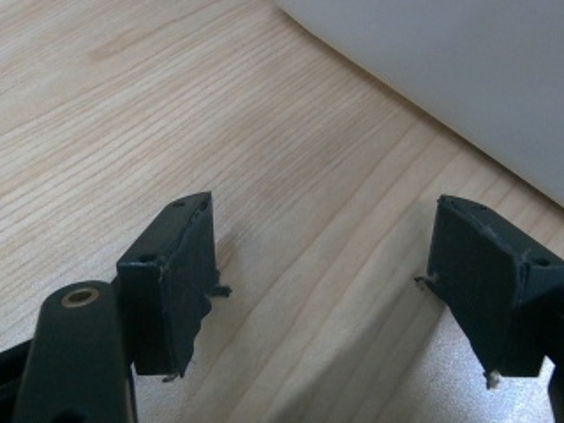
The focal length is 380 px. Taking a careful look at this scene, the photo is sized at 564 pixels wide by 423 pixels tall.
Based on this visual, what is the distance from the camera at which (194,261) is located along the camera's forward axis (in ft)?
0.254

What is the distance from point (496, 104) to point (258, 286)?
0.264ft

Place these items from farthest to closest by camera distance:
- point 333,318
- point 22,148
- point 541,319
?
point 22,148 > point 333,318 > point 541,319

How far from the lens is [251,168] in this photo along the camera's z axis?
0.120 meters

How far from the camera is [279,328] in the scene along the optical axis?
0.326ft

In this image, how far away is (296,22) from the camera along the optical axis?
0.147 meters

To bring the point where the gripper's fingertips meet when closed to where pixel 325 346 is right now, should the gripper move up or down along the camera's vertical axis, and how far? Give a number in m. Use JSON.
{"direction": "down", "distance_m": 0.027}

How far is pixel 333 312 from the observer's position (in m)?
0.101

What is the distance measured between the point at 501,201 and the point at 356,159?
0.045 m

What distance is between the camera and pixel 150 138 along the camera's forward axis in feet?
0.410

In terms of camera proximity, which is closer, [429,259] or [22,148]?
[429,259]

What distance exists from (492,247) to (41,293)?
0.110m

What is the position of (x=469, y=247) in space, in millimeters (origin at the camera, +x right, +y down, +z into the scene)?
(38, 7, 77)

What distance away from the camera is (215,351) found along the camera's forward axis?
0.319ft

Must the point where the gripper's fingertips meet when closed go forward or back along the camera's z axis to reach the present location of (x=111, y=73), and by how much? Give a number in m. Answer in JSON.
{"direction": "forward", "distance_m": 0.024}

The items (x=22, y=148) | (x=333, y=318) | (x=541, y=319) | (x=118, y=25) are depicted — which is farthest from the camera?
(x=118, y=25)

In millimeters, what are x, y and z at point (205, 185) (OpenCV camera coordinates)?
(-23, -8, 117)

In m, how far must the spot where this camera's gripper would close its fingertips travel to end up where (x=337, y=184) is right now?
0.017

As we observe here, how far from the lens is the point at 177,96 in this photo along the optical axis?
13.2 cm

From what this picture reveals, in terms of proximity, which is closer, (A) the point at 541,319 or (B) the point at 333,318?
(A) the point at 541,319

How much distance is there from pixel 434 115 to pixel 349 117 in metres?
0.027

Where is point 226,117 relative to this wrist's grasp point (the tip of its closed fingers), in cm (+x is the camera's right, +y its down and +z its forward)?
(-3.0, -3.9, 1.5)

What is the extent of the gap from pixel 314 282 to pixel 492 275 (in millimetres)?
46

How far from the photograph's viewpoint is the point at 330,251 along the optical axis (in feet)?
0.354

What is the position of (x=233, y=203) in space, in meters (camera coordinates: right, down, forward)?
(-0.014, -0.002, 0.115)

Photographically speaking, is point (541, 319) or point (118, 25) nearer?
point (541, 319)

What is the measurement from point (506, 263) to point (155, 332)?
0.062m
